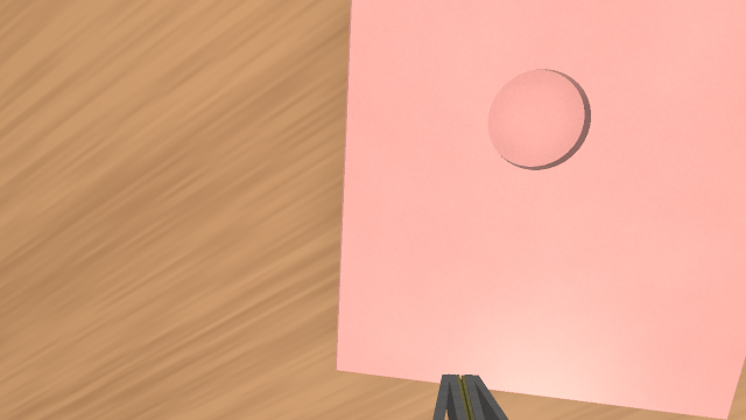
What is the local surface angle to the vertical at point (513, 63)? 90 degrees
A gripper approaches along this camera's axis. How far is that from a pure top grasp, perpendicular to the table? 17 degrees
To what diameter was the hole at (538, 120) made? 2.5 cm
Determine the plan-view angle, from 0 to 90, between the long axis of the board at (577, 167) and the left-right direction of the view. 87 degrees
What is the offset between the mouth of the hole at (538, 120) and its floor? 0.5 cm
